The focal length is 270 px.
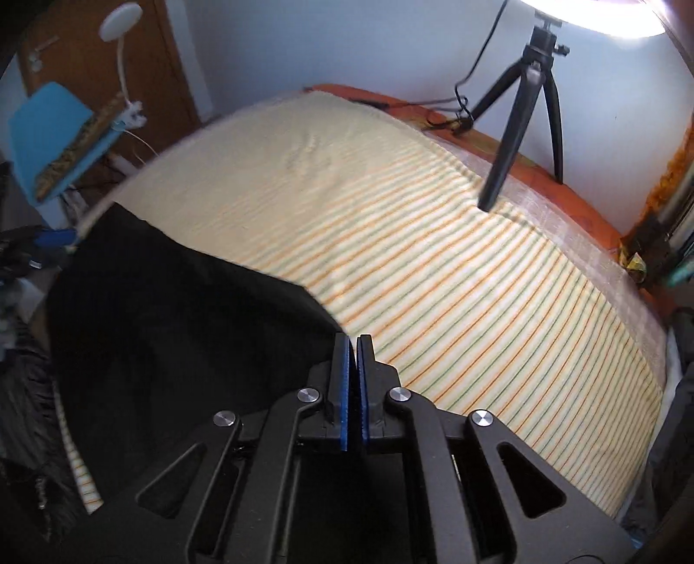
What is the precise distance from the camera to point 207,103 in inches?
48.82

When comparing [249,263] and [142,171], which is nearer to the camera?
[249,263]

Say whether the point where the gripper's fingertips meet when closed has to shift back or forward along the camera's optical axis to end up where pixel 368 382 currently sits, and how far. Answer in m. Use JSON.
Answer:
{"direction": "back", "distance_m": 0.048}

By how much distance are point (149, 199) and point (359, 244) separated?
0.301m

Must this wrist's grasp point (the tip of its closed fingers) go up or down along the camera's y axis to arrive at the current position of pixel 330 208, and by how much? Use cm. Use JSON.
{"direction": "up", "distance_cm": 9.3}

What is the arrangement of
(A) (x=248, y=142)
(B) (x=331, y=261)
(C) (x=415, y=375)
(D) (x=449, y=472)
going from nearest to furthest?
(D) (x=449, y=472) → (C) (x=415, y=375) → (B) (x=331, y=261) → (A) (x=248, y=142)

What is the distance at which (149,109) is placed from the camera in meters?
0.940

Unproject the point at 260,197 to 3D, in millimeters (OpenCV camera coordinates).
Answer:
(-84, -75, 245)

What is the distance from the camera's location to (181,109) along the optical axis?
3.689ft

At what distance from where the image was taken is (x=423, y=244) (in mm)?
190

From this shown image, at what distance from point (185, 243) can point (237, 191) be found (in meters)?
0.078

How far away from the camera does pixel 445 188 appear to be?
0.741 ft

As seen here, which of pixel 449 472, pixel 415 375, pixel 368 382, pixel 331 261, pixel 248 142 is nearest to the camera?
pixel 449 472

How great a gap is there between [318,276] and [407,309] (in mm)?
64

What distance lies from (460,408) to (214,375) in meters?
0.144

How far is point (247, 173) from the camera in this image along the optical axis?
0.900 feet

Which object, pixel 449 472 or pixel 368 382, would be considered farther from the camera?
pixel 368 382

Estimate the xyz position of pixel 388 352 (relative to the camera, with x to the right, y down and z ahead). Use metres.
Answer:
(0.024, 0.043, 0.145)

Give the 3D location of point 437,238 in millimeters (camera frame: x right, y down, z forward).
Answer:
(68, -27, 192)

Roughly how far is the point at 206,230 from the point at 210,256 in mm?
43

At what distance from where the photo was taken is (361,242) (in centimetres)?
19.7

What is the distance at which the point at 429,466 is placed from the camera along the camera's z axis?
0.046 metres

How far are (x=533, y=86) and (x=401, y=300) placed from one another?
22.0cm

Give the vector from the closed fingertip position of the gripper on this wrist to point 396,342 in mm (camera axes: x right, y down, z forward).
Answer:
(27, 2, 19)

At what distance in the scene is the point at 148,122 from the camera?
972mm

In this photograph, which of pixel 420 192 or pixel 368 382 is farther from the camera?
pixel 420 192

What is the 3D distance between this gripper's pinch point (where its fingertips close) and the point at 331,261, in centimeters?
7.7
